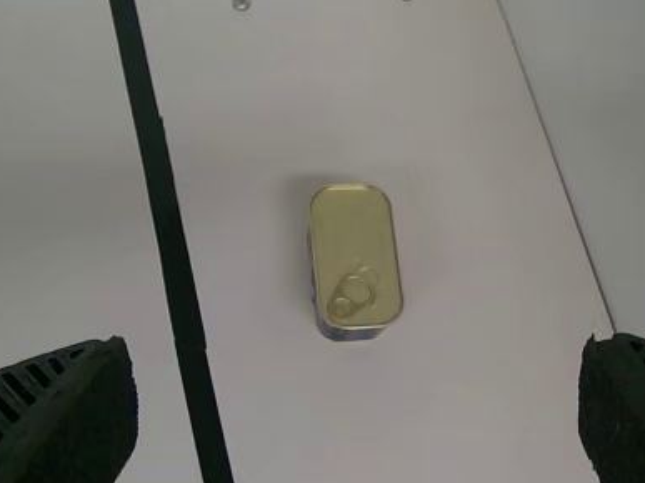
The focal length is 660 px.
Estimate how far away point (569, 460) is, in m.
0.473
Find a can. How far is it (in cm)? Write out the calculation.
Location: (349, 229)
Edges: (347, 185), (361, 338)
Size in the image = √((361 − 347)² + (338 − 185)²) = 154 px
Actual size ≈ 10.3 cm
Depth = focal length × actual size ÷ size in the image = 660 × 10.3 ÷ 154 = 44.1 cm
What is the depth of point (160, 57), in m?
0.493
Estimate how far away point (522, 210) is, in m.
0.527
